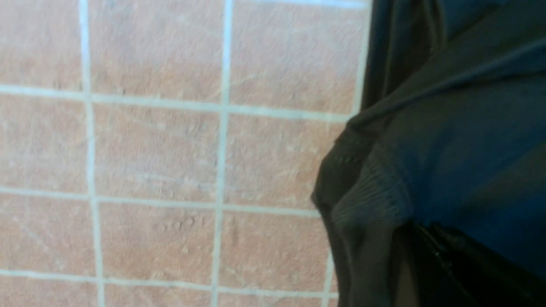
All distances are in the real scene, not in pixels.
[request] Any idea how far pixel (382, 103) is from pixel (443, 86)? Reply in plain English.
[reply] approx 0.7 inches
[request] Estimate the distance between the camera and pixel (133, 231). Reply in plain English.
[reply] I'd say 6.3 inches.
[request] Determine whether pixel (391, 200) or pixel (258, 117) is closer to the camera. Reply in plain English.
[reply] Pixel (391, 200) is nearer the lens.
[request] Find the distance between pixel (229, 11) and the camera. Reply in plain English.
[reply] It's 5.3 inches away.
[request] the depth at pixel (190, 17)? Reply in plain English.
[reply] 5.3 inches.
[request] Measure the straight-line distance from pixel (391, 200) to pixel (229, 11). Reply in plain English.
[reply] I get 3.2 inches.
